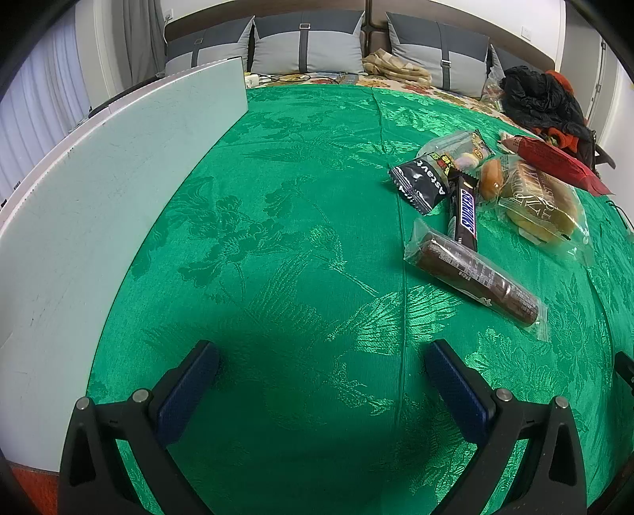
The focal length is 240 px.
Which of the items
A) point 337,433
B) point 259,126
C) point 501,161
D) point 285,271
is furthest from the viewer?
point 259,126

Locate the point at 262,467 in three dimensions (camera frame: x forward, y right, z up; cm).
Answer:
(8.1, -2.6, -8.7)

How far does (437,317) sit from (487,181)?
13.4 cm

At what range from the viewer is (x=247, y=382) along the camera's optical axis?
0.105 m

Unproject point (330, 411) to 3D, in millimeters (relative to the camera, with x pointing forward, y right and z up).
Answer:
(97, 5, -62)

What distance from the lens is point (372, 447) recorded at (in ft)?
0.283

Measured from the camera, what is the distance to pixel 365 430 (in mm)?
91

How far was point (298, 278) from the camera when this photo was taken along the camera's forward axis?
0.454ft

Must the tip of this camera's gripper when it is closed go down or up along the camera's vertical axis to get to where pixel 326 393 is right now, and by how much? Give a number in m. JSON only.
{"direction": "down", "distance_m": 0.021}

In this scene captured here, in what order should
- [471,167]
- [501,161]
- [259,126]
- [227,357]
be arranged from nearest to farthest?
1. [227,357]
2. [501,161]
3. [471,167]
4. [259,126]

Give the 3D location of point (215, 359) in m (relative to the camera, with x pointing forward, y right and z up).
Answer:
(0.104, -0.050, -0.042)

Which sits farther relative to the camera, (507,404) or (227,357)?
(227,357)

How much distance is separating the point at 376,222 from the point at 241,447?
15.7cm

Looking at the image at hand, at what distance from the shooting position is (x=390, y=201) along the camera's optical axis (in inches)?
6.99

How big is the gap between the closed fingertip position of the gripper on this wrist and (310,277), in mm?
34

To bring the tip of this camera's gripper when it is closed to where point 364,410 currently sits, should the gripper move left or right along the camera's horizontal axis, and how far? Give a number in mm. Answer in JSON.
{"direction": "right", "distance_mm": 20}

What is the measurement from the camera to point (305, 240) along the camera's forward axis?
0.506 feet

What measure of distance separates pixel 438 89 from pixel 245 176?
1.231 m

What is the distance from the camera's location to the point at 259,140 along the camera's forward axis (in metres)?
0.248

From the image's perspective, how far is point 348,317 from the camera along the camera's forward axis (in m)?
0.124

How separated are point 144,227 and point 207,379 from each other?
13.7 centimetres

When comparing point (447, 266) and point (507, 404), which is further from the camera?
point (447, 266)

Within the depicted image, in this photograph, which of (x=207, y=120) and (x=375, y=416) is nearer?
(x=375, y=416)

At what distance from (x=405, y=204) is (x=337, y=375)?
0.135m

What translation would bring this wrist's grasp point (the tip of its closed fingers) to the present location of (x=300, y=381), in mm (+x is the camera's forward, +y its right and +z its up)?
(-25, -9, -16)

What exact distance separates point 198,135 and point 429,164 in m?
0.231

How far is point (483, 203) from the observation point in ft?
0.549
